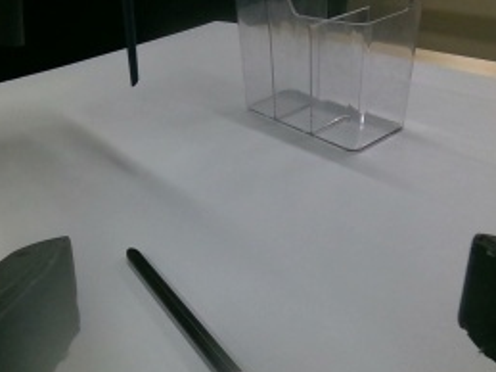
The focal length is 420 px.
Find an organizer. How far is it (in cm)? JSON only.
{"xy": [326, 45], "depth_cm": 26.5}
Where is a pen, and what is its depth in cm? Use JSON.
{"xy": [207, 346], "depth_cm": 17.4}
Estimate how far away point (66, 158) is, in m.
0.341
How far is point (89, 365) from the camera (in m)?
0.179
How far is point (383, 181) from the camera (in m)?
0.260
